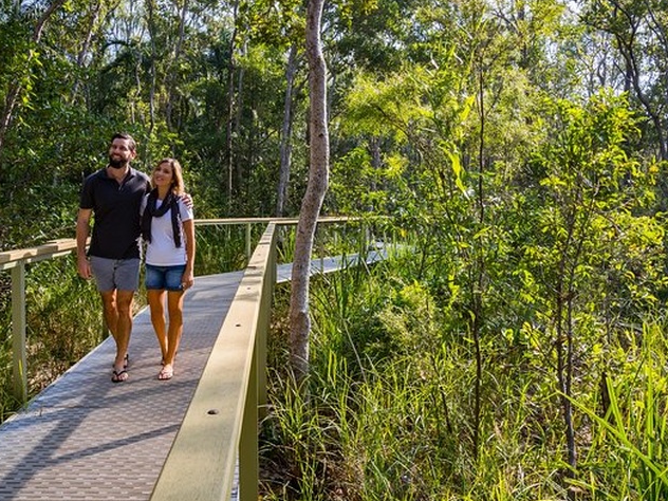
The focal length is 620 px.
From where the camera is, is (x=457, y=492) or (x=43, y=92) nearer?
(x=457, y=492)

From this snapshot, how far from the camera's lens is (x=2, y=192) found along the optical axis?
7807mm

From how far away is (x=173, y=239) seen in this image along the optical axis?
4209 mm

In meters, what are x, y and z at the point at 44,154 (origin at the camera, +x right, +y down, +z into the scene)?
(-3.55, -1.18, 7.55)

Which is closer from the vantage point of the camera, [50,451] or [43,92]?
[50,451]

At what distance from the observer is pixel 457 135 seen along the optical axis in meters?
3.42

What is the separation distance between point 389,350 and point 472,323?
1487 mm

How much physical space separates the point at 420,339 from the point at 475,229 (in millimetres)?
1026

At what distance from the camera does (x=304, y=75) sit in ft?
81.9

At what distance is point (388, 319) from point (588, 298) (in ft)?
4.41

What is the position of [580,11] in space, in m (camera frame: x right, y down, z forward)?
(5.60, -5.44, 14.05)

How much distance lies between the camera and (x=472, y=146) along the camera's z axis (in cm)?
522

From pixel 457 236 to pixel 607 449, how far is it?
1401 millimetres

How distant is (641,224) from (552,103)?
789 mm

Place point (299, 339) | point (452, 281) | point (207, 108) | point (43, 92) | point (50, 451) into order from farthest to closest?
point (207, 108) > point (43, 92) > point (299, 339) > point (452, 281) > point (50, 451)

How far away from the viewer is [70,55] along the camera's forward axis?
21.4 meters

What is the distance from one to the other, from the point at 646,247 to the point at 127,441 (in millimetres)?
3146

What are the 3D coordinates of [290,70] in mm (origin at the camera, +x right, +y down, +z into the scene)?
(-1389, -5700, 19483)

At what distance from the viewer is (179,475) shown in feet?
2.90

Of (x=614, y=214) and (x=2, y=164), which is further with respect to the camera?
(x=2, y=164)

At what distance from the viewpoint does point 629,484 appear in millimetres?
2779

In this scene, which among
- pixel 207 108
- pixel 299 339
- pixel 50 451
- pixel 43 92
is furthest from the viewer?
pixel 207 108

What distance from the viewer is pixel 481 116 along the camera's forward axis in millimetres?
3766
